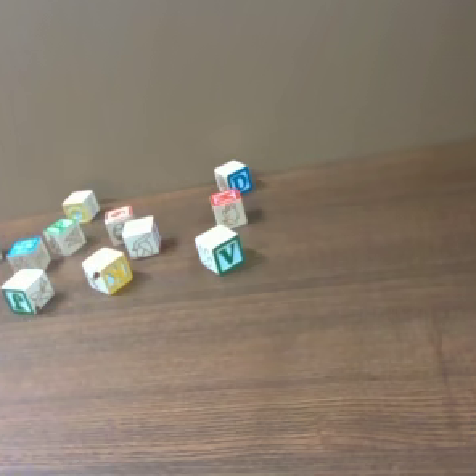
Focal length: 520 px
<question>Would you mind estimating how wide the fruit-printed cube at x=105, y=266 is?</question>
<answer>3.7 cm</answer>
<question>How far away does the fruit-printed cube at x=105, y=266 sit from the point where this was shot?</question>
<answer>46.3 cm</answer>
